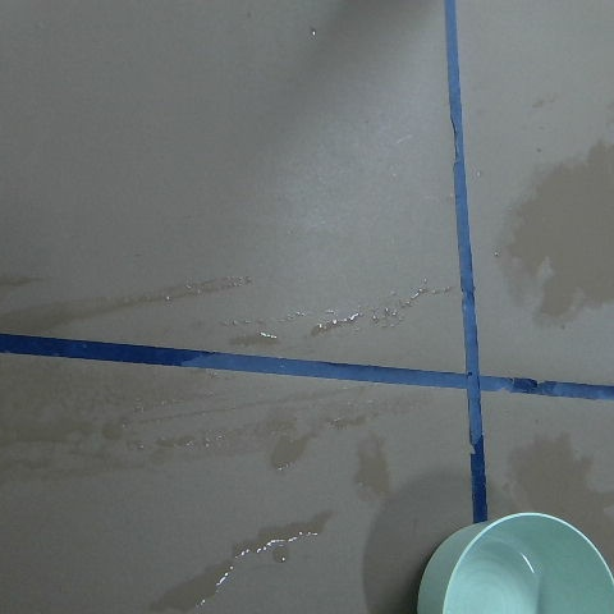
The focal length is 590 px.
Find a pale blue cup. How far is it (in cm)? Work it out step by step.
Pixel: (521, 563)
Edge pixels: (429, 563), (605, 563)
Size in the image = 605 - 429 = 176 px
True size ≈ 10.3 cm
Depth = focal length * true size / size in the image = 590 * 10.3 / 176 = 34.5 cm
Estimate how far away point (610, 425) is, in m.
0.420
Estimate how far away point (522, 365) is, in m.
0.410
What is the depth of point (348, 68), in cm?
42.3
